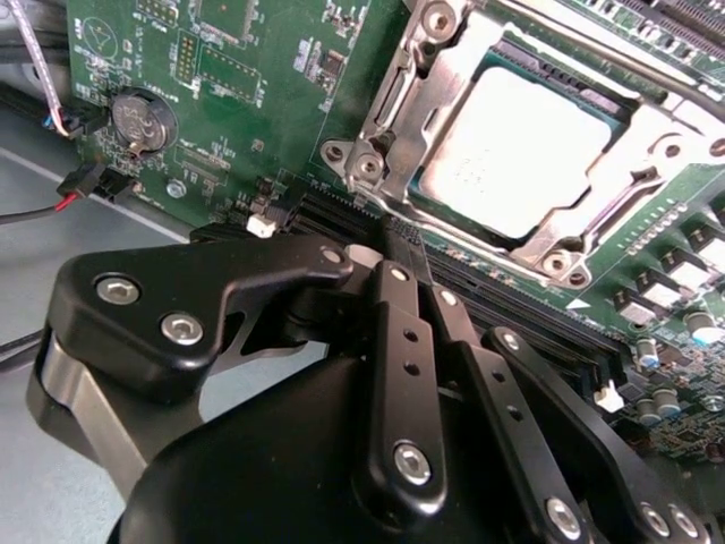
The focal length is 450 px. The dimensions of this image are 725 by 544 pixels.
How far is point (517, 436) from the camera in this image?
0.076 m

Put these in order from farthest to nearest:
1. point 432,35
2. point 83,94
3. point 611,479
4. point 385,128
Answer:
point 83,94
point 385,128
point 432,35
point 611,479

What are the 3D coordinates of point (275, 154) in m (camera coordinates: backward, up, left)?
(-0.156, 0.040, 0.030)

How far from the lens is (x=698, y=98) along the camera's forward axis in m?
0.112

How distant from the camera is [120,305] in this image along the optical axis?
0.071 m

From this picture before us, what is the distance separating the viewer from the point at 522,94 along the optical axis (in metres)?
0.115

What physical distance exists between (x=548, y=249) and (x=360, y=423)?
3.98 inches

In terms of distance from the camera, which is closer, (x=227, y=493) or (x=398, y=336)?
(x=227, y=493)

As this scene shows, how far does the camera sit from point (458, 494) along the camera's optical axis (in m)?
0.069

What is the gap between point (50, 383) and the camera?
7.4 cm

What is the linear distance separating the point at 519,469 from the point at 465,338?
0.143ft

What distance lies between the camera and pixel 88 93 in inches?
6.30

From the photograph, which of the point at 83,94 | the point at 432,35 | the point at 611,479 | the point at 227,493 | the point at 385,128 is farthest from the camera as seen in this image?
the point at 83,94

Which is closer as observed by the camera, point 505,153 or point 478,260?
point 505,153

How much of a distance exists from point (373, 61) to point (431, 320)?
75 millimetres

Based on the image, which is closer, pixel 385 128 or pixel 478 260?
pixel 385 128

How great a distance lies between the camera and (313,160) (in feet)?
0.504

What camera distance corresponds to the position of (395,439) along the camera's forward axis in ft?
0.213

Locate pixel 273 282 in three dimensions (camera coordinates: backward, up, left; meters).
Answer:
(-0.097, -0.003, 0.019)

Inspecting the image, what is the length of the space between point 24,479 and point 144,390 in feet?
0.259

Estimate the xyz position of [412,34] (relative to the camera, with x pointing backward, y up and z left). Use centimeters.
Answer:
(-11.6, 6.1, -1.3)

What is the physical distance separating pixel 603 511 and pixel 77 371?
0.312 feet

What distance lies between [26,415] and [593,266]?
0.590 feet
